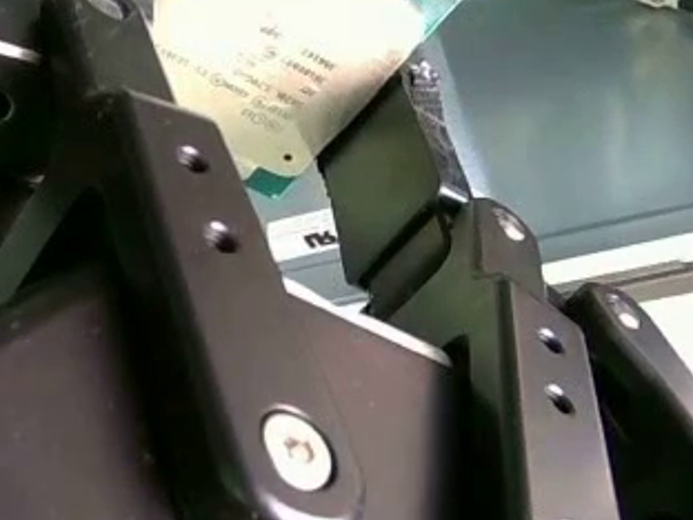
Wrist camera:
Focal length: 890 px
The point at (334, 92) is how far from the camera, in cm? 15.5
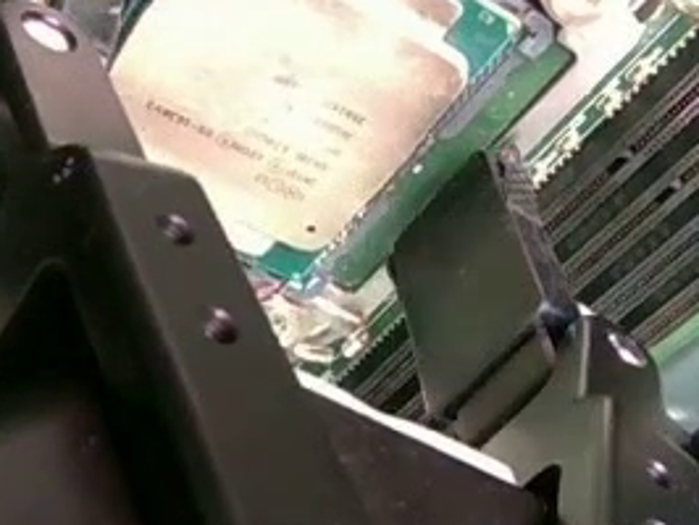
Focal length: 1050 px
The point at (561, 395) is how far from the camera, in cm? 12.3
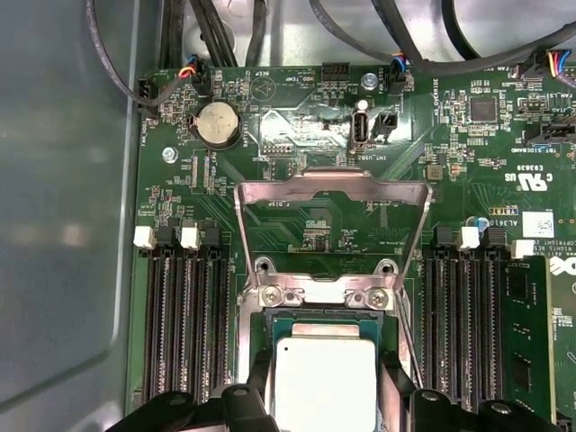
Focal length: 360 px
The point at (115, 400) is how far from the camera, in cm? 16.0
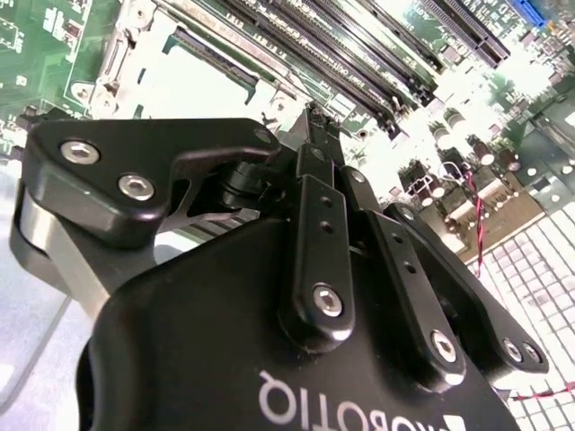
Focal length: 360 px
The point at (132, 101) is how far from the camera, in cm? 16.6
